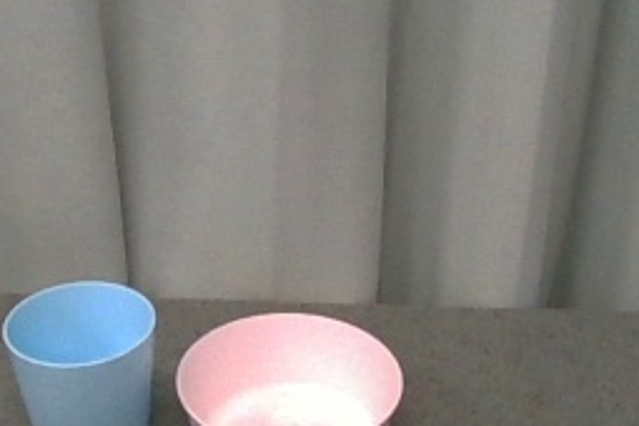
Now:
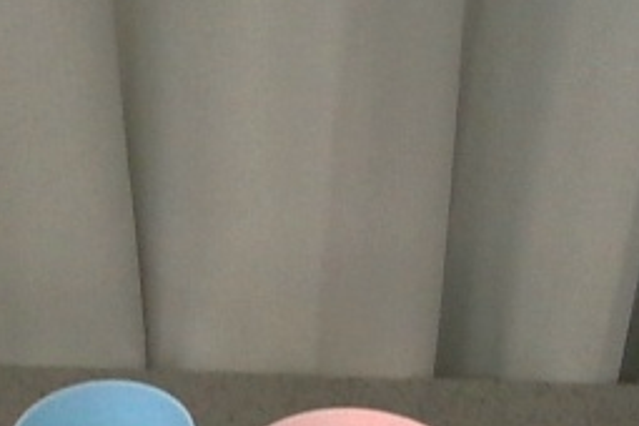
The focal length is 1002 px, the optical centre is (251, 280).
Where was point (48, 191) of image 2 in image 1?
[43, 138]
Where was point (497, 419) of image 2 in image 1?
[425, 335]
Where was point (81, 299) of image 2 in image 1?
[72, 233]
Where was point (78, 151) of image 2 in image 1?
[68, 103]
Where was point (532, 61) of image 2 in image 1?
[446, 26]
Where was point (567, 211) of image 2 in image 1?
[482, 156]
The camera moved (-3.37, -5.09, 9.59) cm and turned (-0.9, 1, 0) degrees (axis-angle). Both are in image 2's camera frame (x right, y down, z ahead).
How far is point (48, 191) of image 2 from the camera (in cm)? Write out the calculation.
Same point in image 1: (43, 138)
Lens distortion: small
With the camera's turn undone = (43, 138) rotated by (0.9, -1, 0) degrees = (24, 121)
Disparity in y = 121 - 191 = -70 px
Pixels from centre = 121 - 280 = -159 px
Depth = (focal length · move down - pixels from centre · move ahead) / disparity = (1002 · (-5.09) - (-159) · 9.59) / (-70) = (-5100.18 - (-1524.81)) / (-70) = -3575.37 / (-70) = 51.1 cm
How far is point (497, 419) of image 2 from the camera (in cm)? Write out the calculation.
Same point in image 1: (425, 335)
Lens distortion: small
With the camera's turn undone = (425, 335) rotated by (0.9, -1, 0) degrees = (407, 319)
Disparity in y = 319 - 419 = -100 px
Pixels from centre = 319 - 280 = 39 px
Depth = (focal length · move down - pixels from centre · move ahead) / disparity = (1002 · (-5.09) - 39 · 9.59) / (-100) = (-5100.18 - 374.01) / (-100) = -5474.19 / (-100) = 54.7 cm
